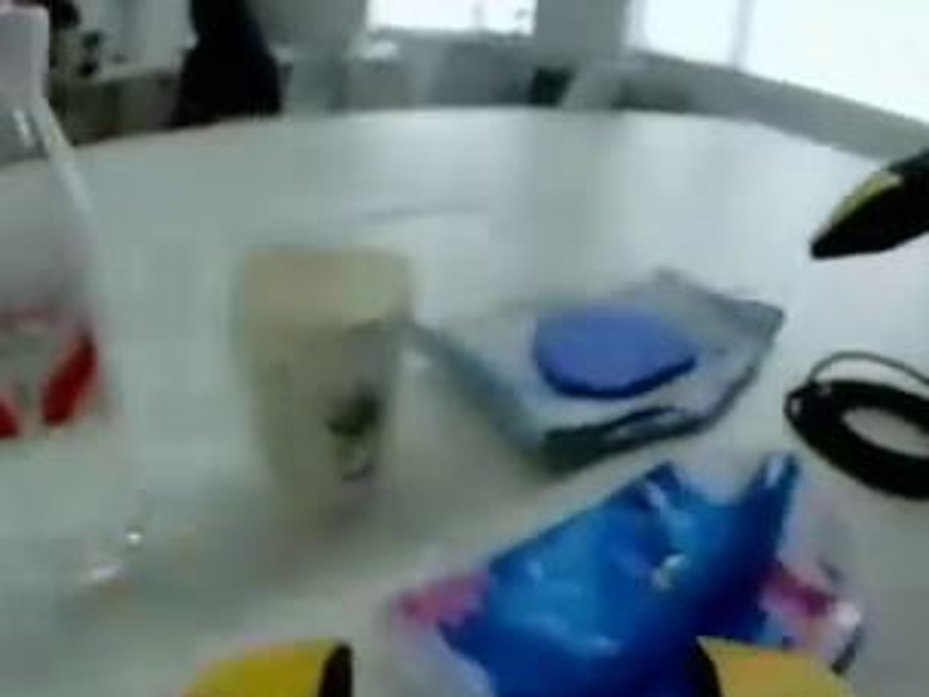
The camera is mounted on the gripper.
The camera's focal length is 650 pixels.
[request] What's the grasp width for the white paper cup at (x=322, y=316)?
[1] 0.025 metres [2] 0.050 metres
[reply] 2
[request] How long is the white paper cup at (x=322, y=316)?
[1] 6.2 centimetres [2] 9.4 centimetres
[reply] 2
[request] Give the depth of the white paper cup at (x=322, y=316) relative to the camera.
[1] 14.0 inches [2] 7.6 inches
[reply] 2
